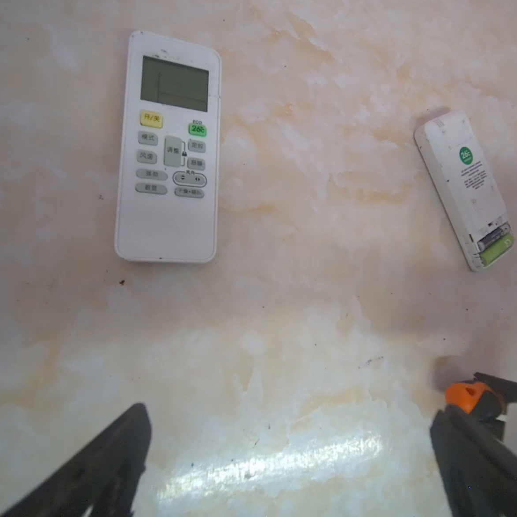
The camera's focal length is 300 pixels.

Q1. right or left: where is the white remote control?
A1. right

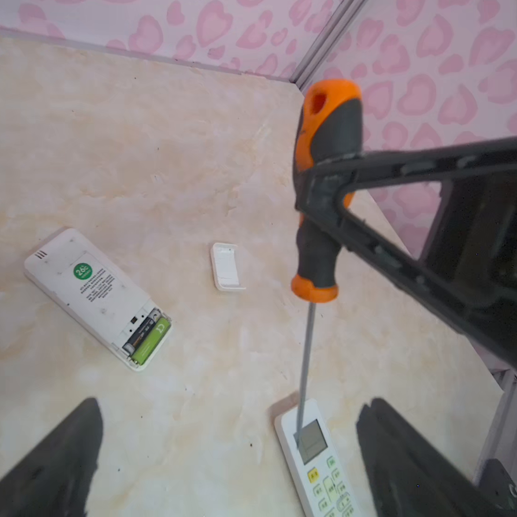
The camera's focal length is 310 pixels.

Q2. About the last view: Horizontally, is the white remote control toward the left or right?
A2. left

